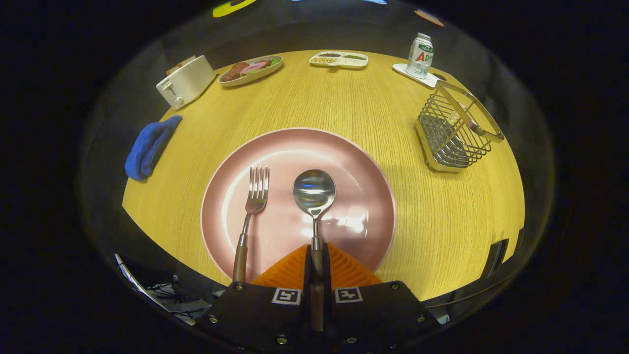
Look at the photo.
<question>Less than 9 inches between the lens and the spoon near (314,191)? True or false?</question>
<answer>True.</answer>
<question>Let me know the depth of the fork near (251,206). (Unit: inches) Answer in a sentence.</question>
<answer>The fork near (251,206) is at a depth of 6.3 inches.</answer>
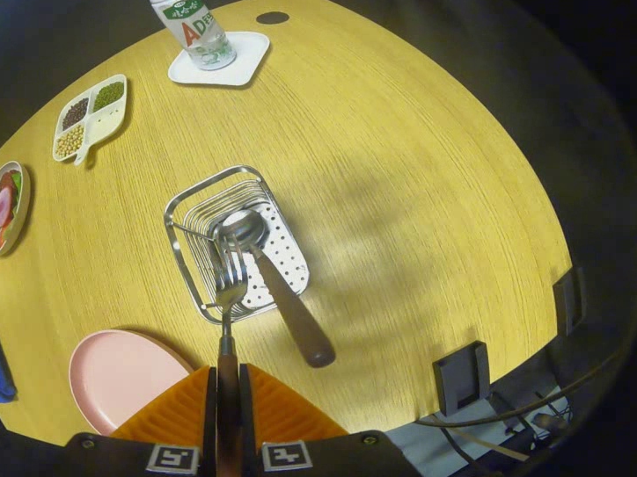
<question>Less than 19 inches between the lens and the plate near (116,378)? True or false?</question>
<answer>True.</answer>
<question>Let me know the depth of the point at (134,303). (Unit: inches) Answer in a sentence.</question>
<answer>The point at (134,303) is at a depth of 10.1 inches.</answer>
